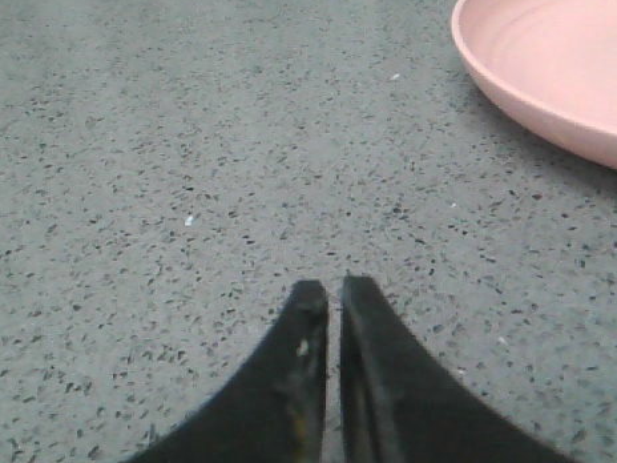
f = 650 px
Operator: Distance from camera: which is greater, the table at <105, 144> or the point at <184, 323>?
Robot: From the camera's viewpoint, the farther of the table at <105, 144> and the point at <184, 323> is the table at <105, 144>.
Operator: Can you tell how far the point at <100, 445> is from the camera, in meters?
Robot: Relative to the camera, the point at <100, 445> sits at a depth of 0.158 meters.
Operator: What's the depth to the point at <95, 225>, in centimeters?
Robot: Along the camera's viewing axis, the point at <95, 225> is 22.2 centimeters out.
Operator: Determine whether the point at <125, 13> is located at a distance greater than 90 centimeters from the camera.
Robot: nope
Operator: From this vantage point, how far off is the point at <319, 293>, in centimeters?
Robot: The camera sees the point at <319, 293> at a depth of 10.8 centimeters.
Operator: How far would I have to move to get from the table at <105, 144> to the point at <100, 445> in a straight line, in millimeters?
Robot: The distance from the table at <105, 144> to the point at <100, 445> is 138 millimeters.
